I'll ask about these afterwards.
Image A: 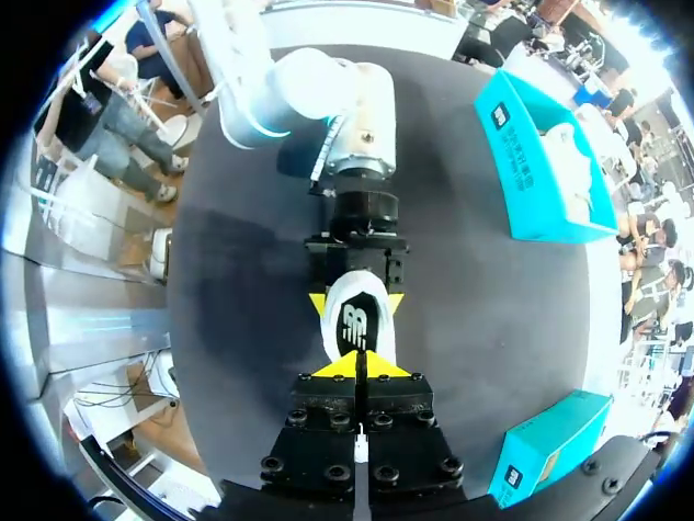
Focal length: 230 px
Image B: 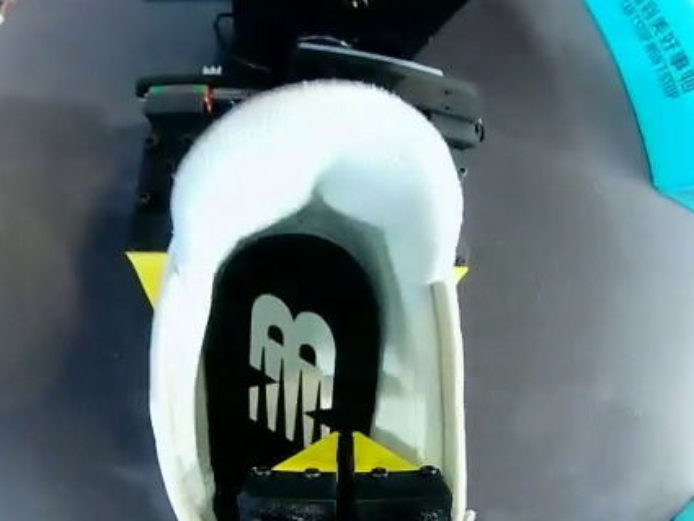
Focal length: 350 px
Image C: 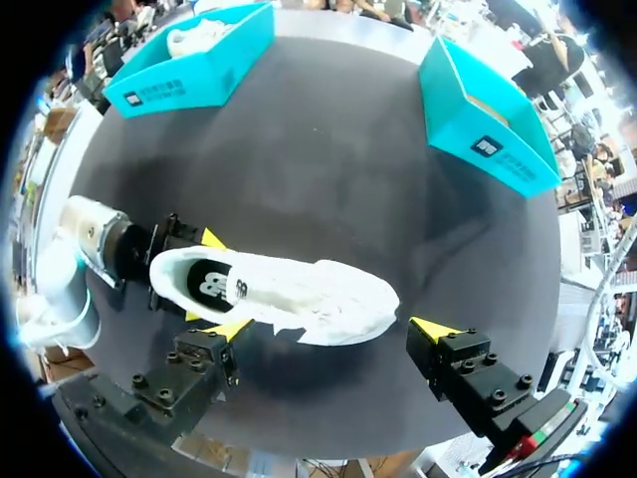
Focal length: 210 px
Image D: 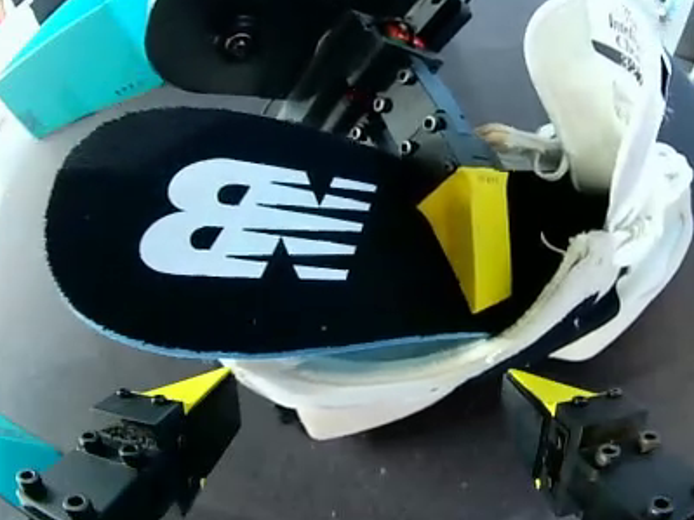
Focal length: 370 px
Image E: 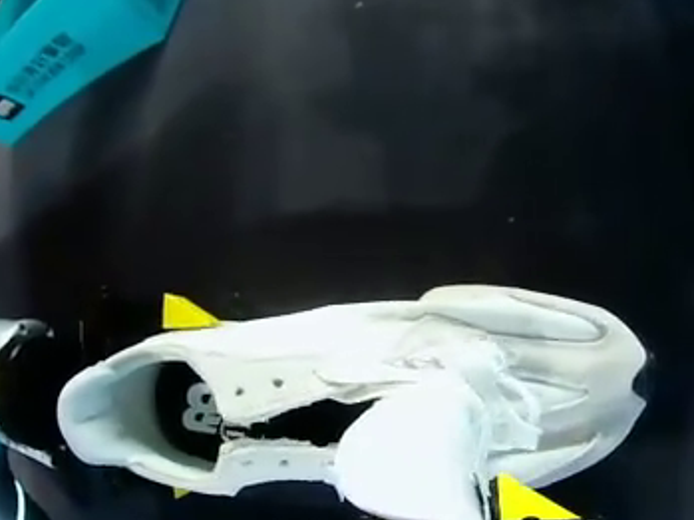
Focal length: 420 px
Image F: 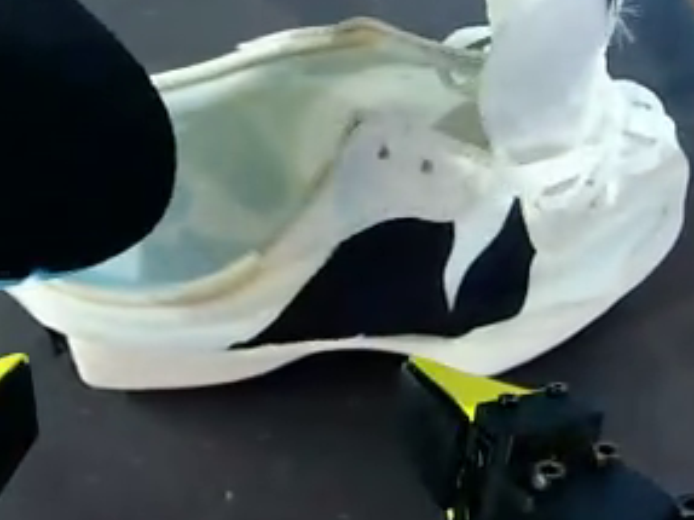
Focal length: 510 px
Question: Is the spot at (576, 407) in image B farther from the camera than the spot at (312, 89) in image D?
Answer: Yes.

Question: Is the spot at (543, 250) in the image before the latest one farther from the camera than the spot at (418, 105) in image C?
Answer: No.

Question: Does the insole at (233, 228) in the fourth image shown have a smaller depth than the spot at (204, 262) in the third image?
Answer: Yes.

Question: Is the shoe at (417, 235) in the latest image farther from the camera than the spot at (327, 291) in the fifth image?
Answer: No.

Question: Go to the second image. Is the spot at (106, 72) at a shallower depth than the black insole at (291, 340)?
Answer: No.

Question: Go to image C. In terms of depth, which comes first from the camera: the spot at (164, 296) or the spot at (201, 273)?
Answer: The spot at (164, 296).

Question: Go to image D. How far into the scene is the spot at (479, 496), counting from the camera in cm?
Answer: 16.0cm.

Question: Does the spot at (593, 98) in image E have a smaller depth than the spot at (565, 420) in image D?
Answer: No.

